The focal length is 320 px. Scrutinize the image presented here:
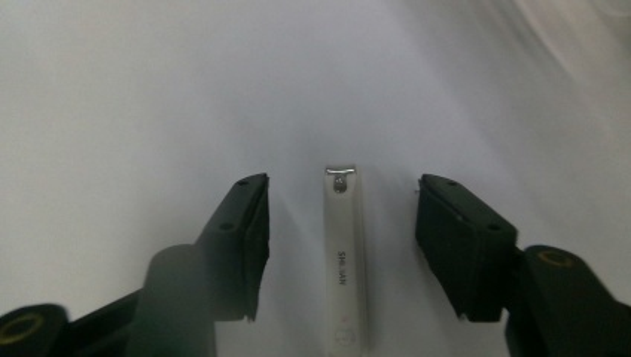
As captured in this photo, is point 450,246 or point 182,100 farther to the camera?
point 182,100

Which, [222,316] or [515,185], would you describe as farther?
[515,185]

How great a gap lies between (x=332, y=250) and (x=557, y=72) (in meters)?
0.099

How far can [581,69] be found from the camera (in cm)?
10.9

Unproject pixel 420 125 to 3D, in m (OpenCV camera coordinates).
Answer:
(0.038, -0.019, 0.118)

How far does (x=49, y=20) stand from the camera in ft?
0.488

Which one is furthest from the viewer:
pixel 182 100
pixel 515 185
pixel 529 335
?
pixel 182 100

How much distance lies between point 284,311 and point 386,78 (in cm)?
9.7

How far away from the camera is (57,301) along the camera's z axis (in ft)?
0.474

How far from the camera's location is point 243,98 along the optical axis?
0.131 m

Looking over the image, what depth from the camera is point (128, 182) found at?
0.139m

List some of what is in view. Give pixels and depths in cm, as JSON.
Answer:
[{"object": "nail clipper", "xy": [346, 258], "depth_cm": 11.5}]

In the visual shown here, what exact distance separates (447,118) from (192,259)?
97 millimetres

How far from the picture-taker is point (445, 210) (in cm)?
8.0

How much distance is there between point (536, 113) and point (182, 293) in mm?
122

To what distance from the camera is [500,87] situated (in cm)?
11.3

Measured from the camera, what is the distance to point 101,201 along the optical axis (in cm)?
14.1

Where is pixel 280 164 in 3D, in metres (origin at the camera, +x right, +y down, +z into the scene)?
(-0.013, -0.005, 0.127)
